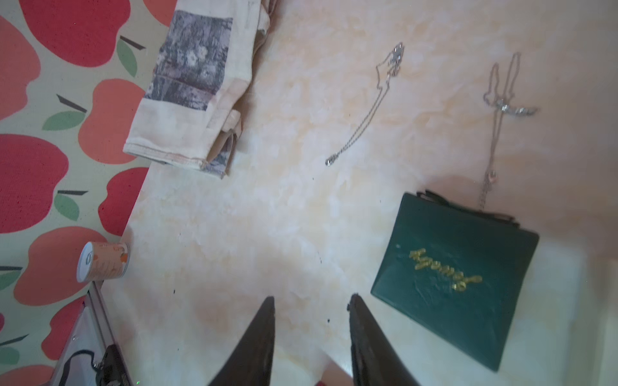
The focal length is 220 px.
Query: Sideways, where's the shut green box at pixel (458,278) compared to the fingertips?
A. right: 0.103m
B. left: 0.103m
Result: A.
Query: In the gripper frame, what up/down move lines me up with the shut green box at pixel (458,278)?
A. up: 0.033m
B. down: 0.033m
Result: B.
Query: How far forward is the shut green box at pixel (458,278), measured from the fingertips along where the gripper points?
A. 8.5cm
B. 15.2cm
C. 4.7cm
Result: C.
